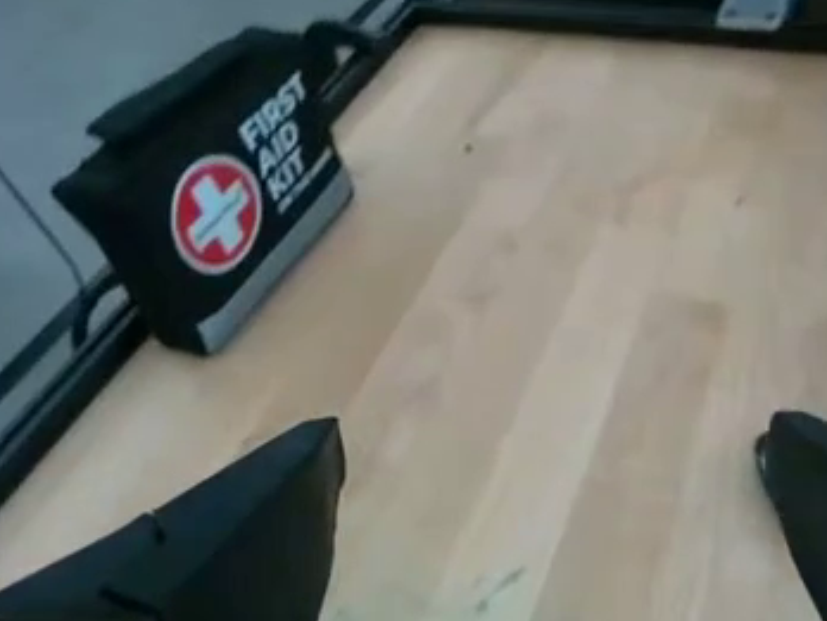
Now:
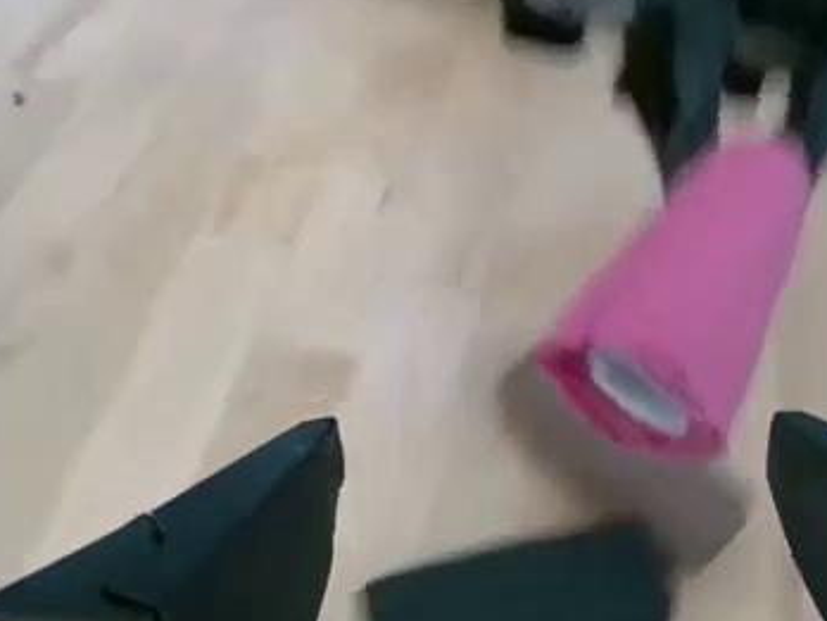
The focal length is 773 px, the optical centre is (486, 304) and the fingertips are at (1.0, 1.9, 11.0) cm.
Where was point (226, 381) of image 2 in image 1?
[634, 320]
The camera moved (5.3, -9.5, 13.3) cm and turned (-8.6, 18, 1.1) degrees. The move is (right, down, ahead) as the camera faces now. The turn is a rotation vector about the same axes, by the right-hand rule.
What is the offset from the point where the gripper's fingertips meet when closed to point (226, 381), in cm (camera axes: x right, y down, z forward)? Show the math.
Match in image 1: (634, 320)
Lens distortion: small
Corrected for the turn = (634, 320) rotated by (8.6, -18, -1.1) degrees = (388, 202)
Disparity in y = 202 - 381 = -179 px
Pixels from centre = 202 - 304 = -102 px
Depth = (focal length * move down - pixels from centre * move ahead) / disparity = (773 * (-9.5) - (-102) * 13.3) / (-179) = (-7343.5 - (-1356.6)) / (-179) = -5986.9 / (-179) = 33.4 cm
Right of the camera = (x - centre x) * depth / focal length = (226 - 486) * 33.4 / 773 = -11.2 cm
Down from the camera = (y - centre y) * depth / focal length = (381 - 304) * 33.4 / 773 = 3.3 cm
Offset = (right, down, depth) - fingertips = (-11.2, 3.3, 33.4) - (1.0, 1.9, 11.0) = (-12.2, 1.4, 22.4) cm
Would the fingertips close on that exact spot? no
